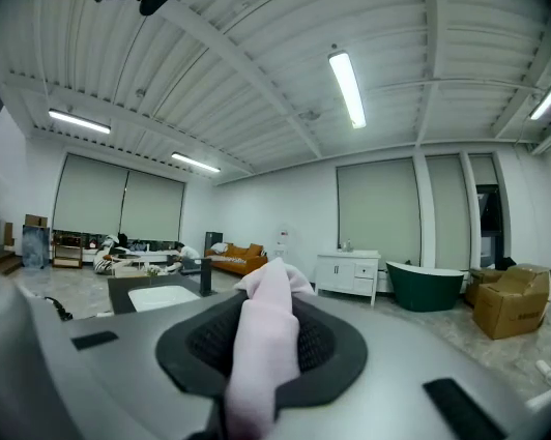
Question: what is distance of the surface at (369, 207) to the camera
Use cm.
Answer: 281.9

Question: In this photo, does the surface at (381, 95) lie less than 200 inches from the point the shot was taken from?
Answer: yes

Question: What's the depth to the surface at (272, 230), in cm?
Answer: 387.8

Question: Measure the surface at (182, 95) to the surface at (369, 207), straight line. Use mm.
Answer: 3659

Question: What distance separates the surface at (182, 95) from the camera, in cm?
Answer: 162.5

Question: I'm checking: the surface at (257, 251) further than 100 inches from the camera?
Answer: yes

